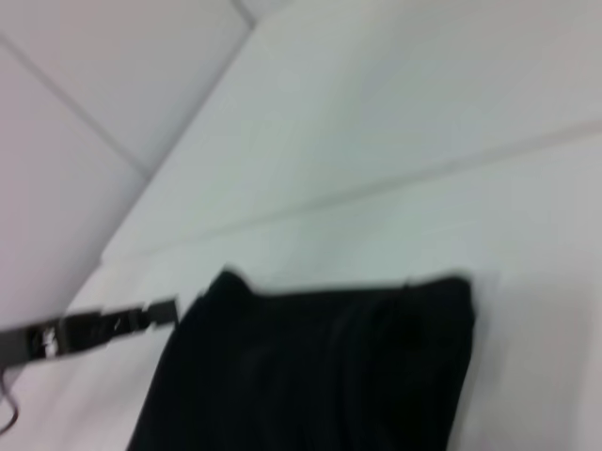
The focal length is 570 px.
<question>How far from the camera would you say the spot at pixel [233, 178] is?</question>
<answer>Approximately 27.3 inches.</answer>
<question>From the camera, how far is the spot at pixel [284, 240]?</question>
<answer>Roughly 20.2 inches.</answer>
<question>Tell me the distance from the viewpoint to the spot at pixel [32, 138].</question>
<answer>Close to 32.6 inches.</answer>
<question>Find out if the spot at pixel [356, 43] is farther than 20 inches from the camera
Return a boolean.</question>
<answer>true</answer>
